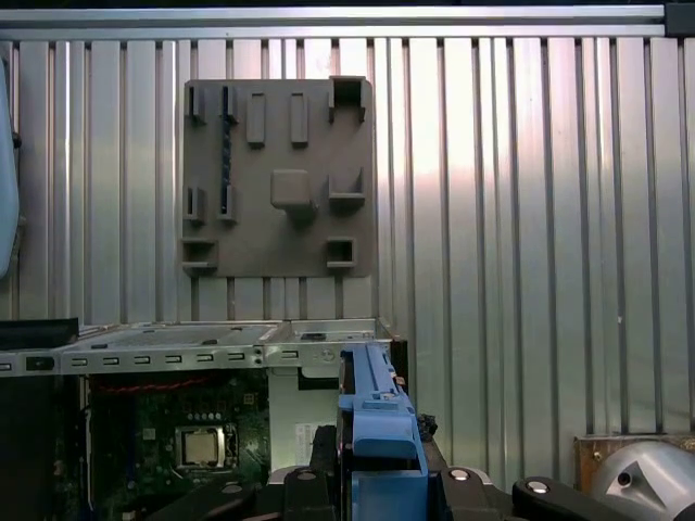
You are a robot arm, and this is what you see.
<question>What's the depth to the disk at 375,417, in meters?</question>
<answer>Approximately 0.126 meters</answer>
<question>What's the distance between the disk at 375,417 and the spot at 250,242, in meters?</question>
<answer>Approximately 0.362 meters</answer>
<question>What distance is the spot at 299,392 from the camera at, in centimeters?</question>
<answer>Approximately 31.4 centimeters</answer>
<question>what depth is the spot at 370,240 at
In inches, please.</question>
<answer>Approximately 18.5 inches</answer>
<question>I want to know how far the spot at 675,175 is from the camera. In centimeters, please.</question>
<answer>Approximately 48.2 centimeters</answer>
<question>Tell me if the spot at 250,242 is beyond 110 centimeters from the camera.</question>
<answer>No</answer>
